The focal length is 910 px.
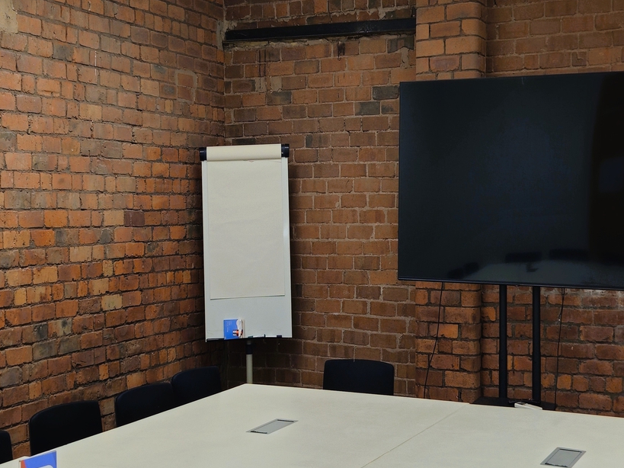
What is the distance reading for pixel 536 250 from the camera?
4.60m

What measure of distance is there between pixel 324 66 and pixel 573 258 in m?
2.54

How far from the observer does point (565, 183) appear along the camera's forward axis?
455cm

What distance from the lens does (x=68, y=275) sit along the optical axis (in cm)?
509

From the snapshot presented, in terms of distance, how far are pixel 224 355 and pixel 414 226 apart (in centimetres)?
225

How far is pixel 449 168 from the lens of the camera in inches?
190

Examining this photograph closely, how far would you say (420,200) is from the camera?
4906 millimetres

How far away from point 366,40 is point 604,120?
7.17ft

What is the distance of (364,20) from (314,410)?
3101mm

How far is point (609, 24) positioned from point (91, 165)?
3209 mm

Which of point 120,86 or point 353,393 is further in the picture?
point 120,86

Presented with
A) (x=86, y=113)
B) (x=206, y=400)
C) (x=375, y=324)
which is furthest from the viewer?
(x=375, y=324)

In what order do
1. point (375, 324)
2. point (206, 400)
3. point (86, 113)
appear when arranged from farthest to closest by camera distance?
point (375, 324), point (86, 113), point (206, 400)

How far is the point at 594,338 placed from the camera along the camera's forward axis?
558 centimetres

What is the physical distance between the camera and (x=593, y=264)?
4498mm

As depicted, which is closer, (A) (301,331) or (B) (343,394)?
(B) (343,394)

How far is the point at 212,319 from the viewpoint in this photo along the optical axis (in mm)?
6085

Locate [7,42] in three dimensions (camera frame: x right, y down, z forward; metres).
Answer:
(-1.55, -0.97, 4.68)

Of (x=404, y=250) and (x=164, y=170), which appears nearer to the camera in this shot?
(x=404, y=250)

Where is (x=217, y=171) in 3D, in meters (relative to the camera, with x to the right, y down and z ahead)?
(-0.64, -0.42, 6.15)

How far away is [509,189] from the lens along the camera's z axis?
467 cm

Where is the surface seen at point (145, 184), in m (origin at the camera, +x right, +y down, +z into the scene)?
(-1.05, -0.31, 5.79)

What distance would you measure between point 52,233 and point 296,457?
7.53 feet
